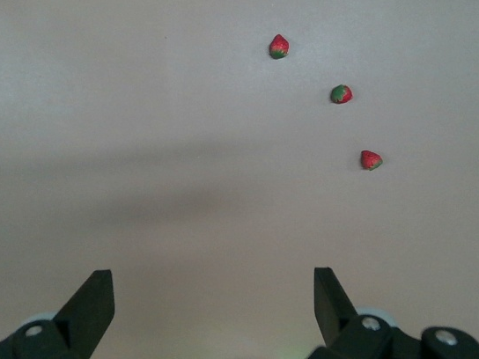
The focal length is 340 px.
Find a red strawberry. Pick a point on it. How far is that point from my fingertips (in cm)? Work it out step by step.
Where the fingertips would meet: pixel (214, 273), depth ≈ 16.4 cm
Red strawberry: pixel (280, 46), depth ≈ 57.1 cm
Forward = object depth − fingertip depth = 57.1 − 16.4 = 40.7 cm
Right of the fingertips ≈ 8.5 cm
Down from the fingertips ≈ -23.3 cm
Distance = √(forward² + right² + down²) = √(40.7² + 8.5² + (-23.3)²) = 47.7 cm
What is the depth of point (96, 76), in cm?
60.5
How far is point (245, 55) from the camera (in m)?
0.594
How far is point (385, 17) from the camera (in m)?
0.577
